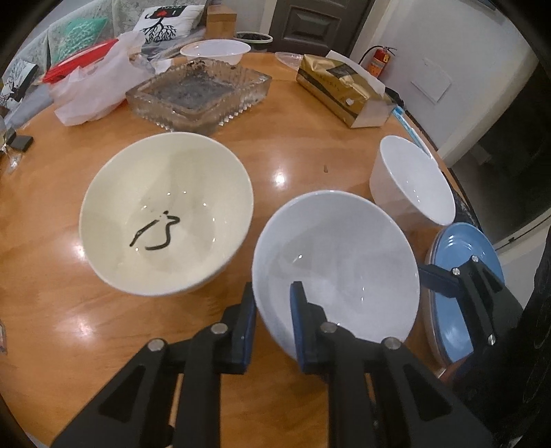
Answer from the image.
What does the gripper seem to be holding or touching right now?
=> A white bowl
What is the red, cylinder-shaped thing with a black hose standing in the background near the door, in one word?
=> Extinguisher
At what distance from the camera does the wooden table at (293, 161) appear? Answer in a sentence.
=> In camera coordinates, the wooden table at (293, 161) has a depth of 22.8 cm.
Distance of the smaller deep white bowl at (413, 179) relative to the wide white bowl at (339, 272)? Answer in a sentence.
=> The estimated distance from the smaller deep white bowl at (413, 179) to the wide white bowl at (339, 272) is 17.5 cm.
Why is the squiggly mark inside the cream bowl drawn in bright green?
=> It isn't green; it's black.
Given the wide white bowl at (339, 272) and the smaller deep white bowl at (413, 179), return the one farther from the camera. Answer in a sentence.
=> When the wide white bowl at (339, 272) and the smaller deep white bowl at (413, 179) are compared by camera distance, the farther is the smaller deep white bowl.
